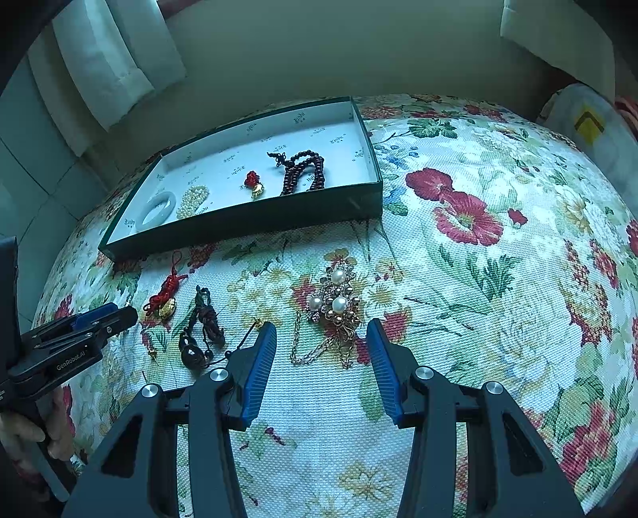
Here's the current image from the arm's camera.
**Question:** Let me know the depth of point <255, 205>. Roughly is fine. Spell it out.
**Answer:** Seven inches

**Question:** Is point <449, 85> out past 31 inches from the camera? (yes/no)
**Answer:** No

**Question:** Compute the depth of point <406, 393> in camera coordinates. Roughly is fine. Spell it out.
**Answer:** Three inches

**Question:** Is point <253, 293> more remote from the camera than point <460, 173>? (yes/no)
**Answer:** No

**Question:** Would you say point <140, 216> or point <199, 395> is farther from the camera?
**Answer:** Point <140, 216>

